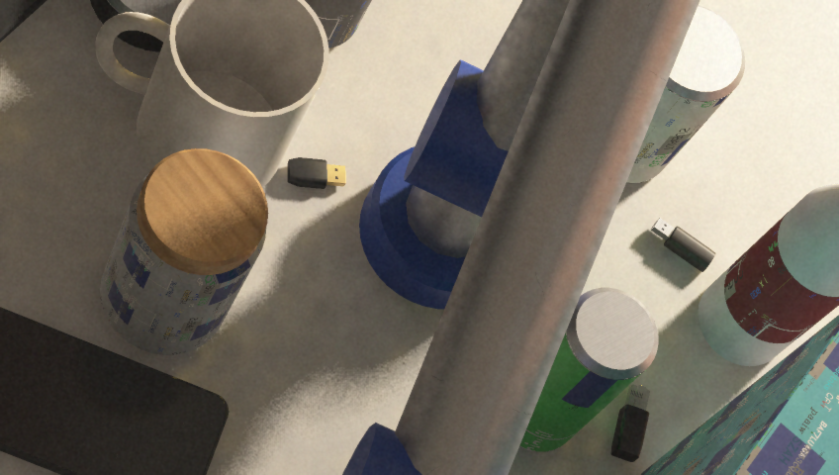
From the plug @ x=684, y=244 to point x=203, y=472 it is 1 ft.
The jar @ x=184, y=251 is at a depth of 3 ft.
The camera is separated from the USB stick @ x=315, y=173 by 4 ft.
